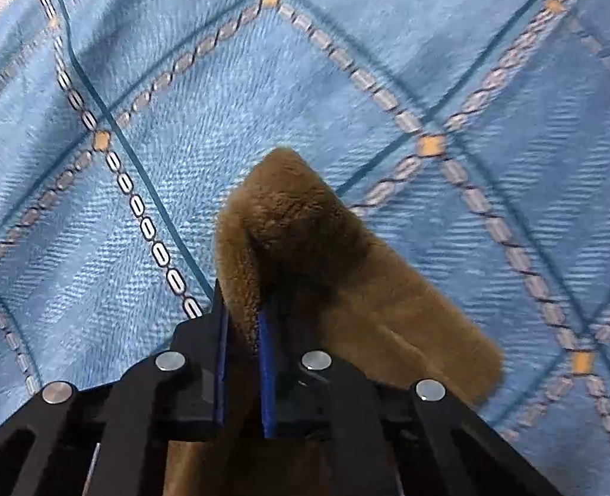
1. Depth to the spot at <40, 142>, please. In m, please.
0.177 metres
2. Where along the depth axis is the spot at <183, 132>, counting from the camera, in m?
0.173 metres
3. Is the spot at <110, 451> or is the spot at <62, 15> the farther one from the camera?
The spot at <62, 15>
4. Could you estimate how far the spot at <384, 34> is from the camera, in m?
0.162 metres
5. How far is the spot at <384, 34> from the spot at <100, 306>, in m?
0.205 metres
